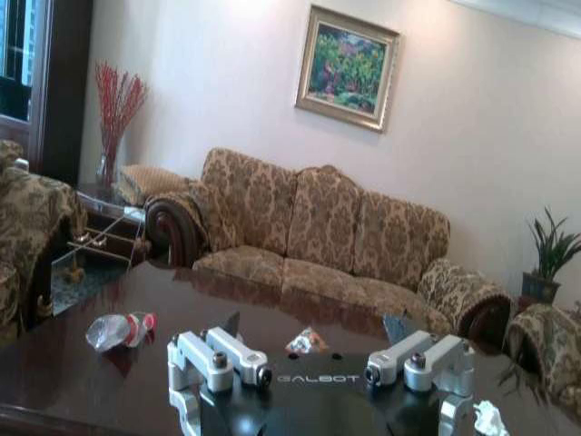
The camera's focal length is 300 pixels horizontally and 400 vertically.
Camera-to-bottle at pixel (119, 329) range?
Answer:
70cm from the camera.
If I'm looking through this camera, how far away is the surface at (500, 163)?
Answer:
270cm, roughly.
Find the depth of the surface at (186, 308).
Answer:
Looks like 103cm.
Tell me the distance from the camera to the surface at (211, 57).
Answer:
Looks like 258cm.
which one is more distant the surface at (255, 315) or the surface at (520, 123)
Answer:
The surface at (520, 123) lies farther out.
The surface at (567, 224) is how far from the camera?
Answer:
It's about 275cm away.
